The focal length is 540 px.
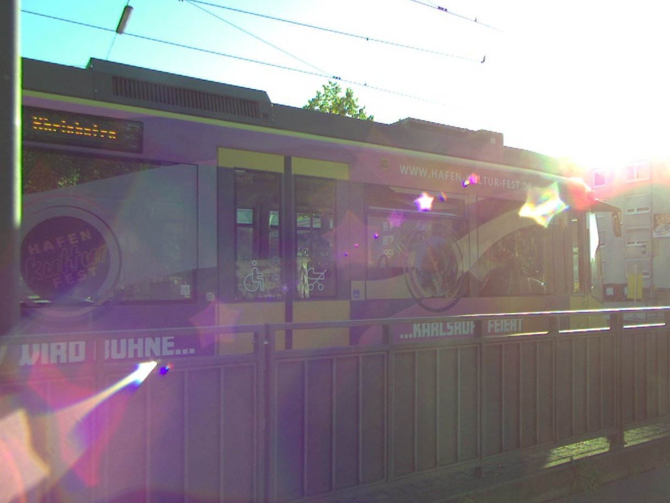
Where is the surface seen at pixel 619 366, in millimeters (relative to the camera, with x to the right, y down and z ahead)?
(2091, 815, 4075)

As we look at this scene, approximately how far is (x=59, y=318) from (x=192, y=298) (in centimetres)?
113

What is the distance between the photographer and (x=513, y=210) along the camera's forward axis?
24.7 feet

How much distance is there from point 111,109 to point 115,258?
1.25 m

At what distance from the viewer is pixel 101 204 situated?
4.60 meters

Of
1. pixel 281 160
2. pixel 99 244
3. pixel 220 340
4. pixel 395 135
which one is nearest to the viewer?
pixel 99 244

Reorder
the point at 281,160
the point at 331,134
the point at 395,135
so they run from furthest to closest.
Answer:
the point at 395,135 → the point at 331,134 → the point at 281,160

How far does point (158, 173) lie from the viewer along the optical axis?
191 inches

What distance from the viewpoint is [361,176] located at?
6141 mm

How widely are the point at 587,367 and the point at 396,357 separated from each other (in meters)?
2.69

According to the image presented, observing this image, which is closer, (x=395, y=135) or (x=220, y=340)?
(x=220, y=340)

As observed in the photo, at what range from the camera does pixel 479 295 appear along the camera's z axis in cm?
709

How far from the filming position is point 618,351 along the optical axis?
4096 mm

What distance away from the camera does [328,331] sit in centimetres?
579

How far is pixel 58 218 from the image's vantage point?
435 cm

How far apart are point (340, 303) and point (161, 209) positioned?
2125 millimetres

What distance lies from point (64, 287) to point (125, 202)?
0.87 m

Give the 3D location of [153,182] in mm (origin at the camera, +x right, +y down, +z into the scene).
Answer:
(-1647, -600, 4854)

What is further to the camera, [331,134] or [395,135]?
[395,135]

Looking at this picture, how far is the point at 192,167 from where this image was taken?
16.6 feet

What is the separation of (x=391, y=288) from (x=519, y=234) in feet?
15.6

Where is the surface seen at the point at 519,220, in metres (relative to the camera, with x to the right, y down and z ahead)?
(2.56, -0.42, 7.65)

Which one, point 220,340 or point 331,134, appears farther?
point 331,134
